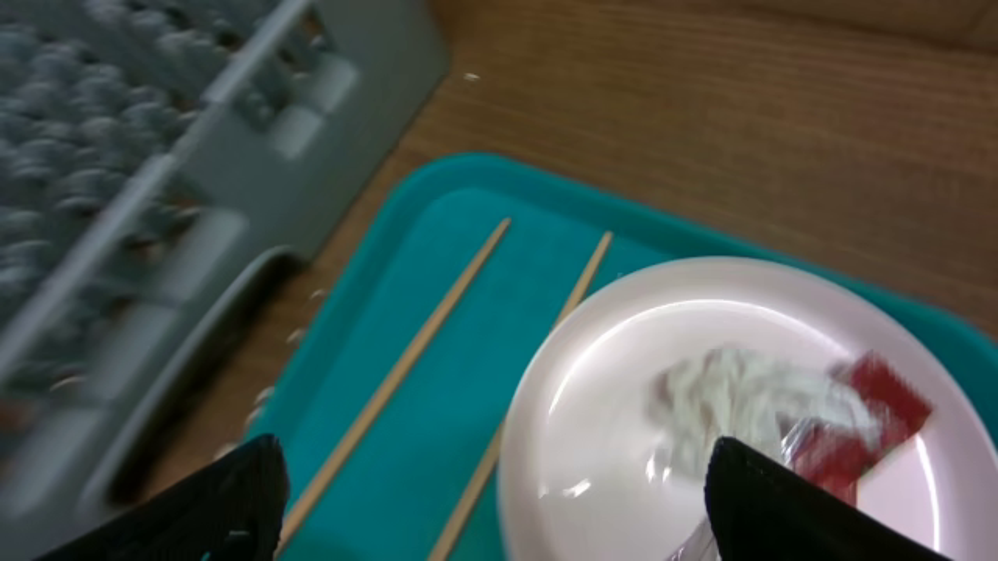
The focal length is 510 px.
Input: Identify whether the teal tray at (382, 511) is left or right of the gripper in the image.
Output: Left.
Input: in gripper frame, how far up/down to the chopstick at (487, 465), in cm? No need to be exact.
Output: Down: 10 centimetres.
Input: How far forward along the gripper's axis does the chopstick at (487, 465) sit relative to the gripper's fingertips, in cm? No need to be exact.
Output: 10 centimetres.
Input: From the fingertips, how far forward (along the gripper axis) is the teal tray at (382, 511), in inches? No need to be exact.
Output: 4 inches.
